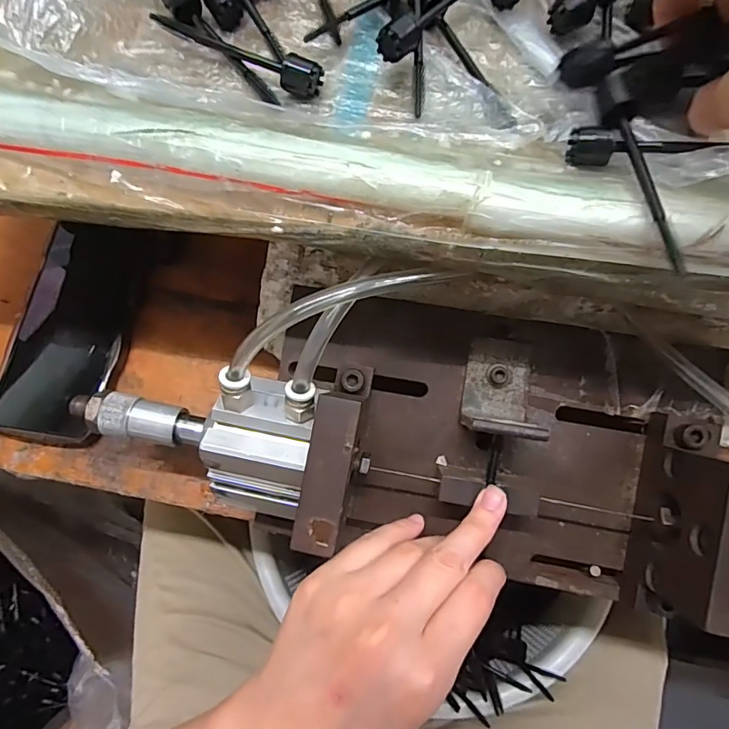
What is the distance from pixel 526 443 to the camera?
0.891ft

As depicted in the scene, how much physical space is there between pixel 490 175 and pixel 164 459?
0.260 metres

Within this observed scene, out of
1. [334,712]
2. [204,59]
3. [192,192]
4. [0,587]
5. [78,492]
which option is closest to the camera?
[334,712]

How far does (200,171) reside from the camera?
0.200m

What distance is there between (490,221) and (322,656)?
0.181 meters

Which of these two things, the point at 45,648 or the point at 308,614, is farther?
the point at 45,648

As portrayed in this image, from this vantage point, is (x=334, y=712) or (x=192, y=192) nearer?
(x=334, y=712)

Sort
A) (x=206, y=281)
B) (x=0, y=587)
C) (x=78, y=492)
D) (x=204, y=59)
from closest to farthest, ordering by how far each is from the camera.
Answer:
1. (x=204, y=59)
2. (x=206, y=281)
3. (x=78, y=492)
4. (x=0, y=587)

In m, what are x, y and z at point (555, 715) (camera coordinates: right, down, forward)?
(0.160, 0.294, 0.396)

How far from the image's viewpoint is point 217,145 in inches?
7.78

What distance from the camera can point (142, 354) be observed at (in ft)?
1.107

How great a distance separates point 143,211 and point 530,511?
232 mm

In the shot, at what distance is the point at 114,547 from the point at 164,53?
2.342 ft

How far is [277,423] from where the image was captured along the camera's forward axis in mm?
226

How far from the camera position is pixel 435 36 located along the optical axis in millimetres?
238

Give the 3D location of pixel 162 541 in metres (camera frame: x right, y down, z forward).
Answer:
(-0.196, 0.173, 0.455)

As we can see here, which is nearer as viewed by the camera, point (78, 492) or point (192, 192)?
point (192, 192)

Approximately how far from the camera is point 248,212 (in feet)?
0.672

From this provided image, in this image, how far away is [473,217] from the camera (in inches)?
7.52

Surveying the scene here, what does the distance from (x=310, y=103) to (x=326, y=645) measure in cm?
23.2

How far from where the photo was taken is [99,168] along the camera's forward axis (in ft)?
0.680

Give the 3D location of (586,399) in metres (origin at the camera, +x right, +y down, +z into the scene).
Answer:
(0.124, 0.020, 0.272)

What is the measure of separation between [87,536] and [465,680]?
1.860ft
